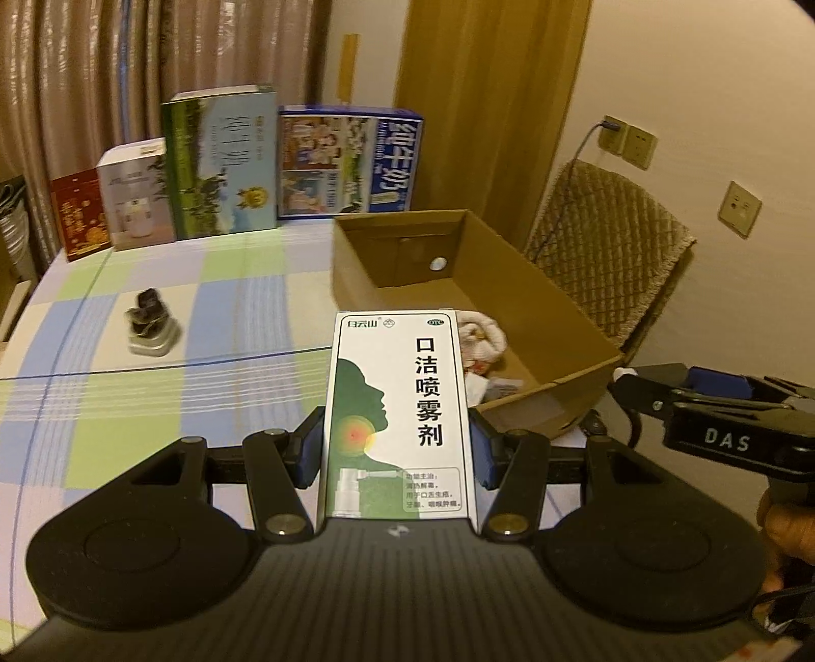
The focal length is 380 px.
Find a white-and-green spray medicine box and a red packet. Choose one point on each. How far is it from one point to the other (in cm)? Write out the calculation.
White-and-green spray medicine box: pixel (397, 453), depth ≈ 11.6 cm
Red packet: pixel (77, 235), depth ≈ 51.2 cm
Offset across the image ≈ 63.5 cm
Depth offset = 51.2 − 11.6 = 39.6 cm
Distance = √(offset across the image² + depth offset²) = √(63.5² + 39.6²) = 74.8 cm
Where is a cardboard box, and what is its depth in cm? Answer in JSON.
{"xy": [131, 171], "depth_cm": 49.7}
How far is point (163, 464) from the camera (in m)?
0.08
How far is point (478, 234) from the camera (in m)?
0.54
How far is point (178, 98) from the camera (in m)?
0.47
